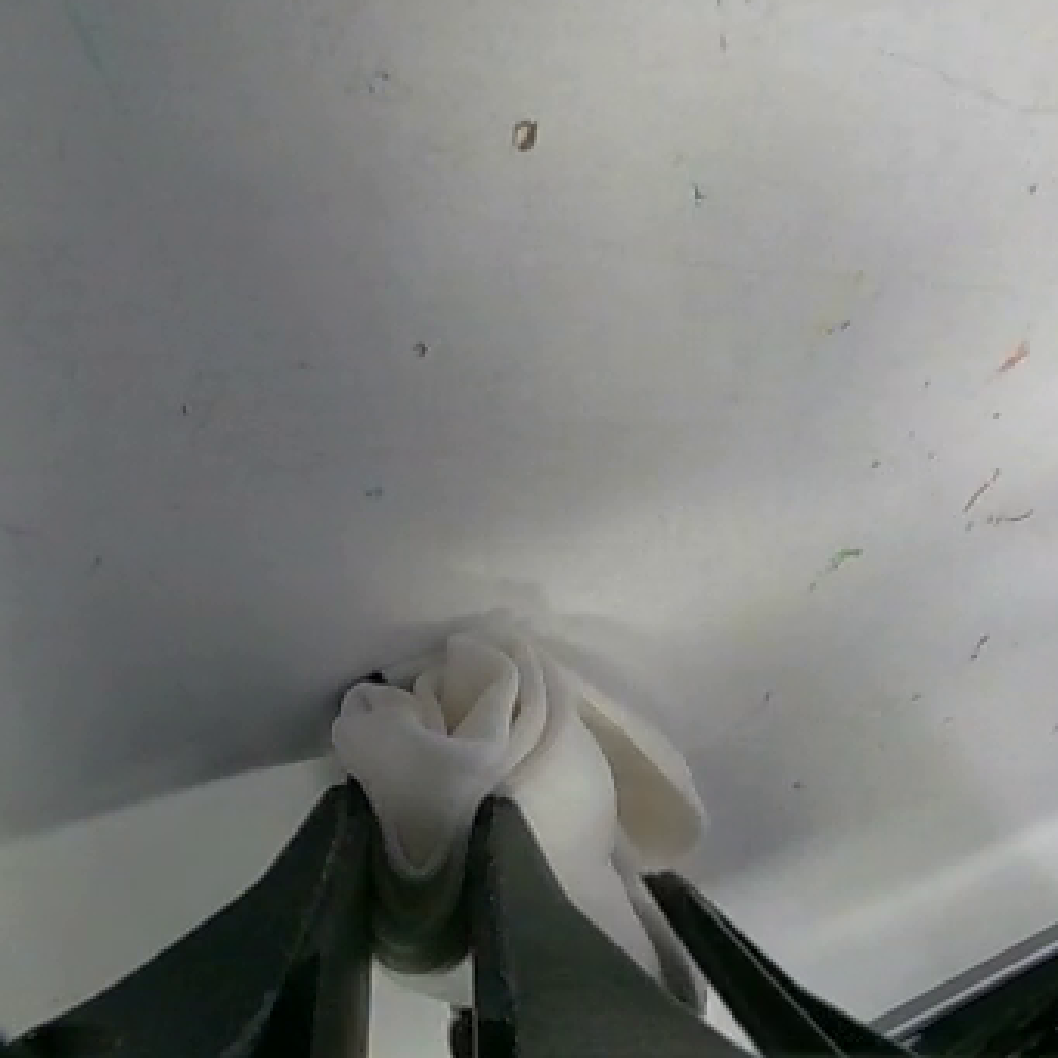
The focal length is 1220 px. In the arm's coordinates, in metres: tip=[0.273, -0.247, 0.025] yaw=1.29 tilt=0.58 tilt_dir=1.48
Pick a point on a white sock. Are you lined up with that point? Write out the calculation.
White sock: pixel (532, 755)
Where the gripper would land: (431, 819)
Error right in the image: about 0.015 m
Error up in the image: about 0.001 m
Image right, in the arm's axes = (cos(yaw), sin(yaw)) = (cos(1.29), sin(1.29)) = (0.277, 0.961)
Image up, in the arm's axes = (-sin(yaw), cos(yaw)) = (-0.961, 0.277)
Move = error right * image right + error up * image up = 0.015 * (0.277, 0.961) + 0.001 * (-0.961, 0.277) = (0.003, 0.015) m
New position = tip + move = (0.273, -0.247) + (0.003, 0.015) = (0.276, -0.232) m
Length of the move = sqrt(0.003^2 + 0.015^2) = 0.015 m
Lined up (within 0.02 m)? 0.015 < 0.02, so yes
